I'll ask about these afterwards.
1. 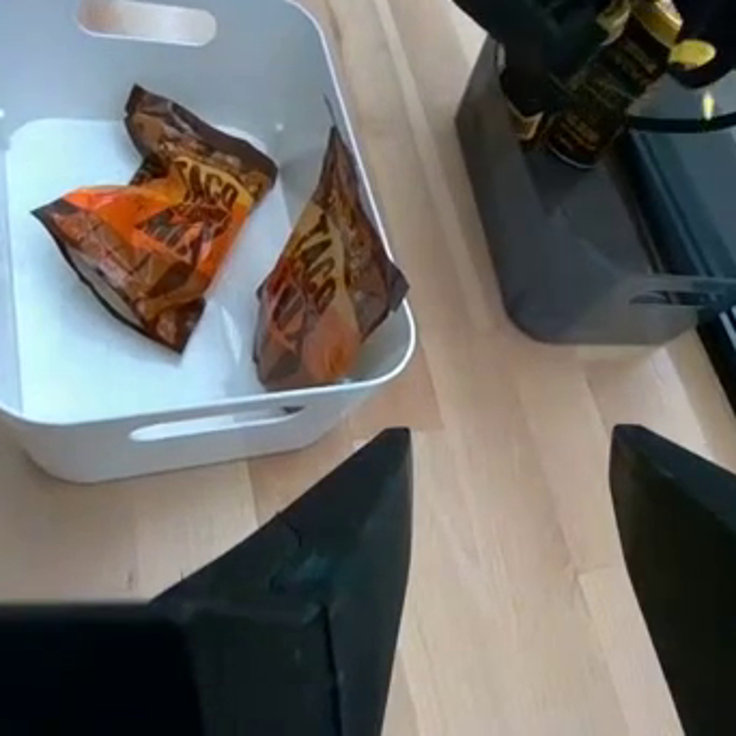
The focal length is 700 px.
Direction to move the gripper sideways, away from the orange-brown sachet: right.
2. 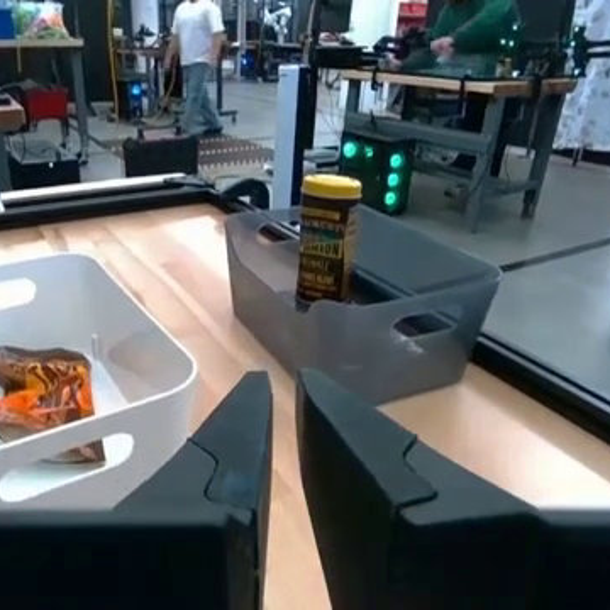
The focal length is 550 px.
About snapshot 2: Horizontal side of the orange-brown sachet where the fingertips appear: right
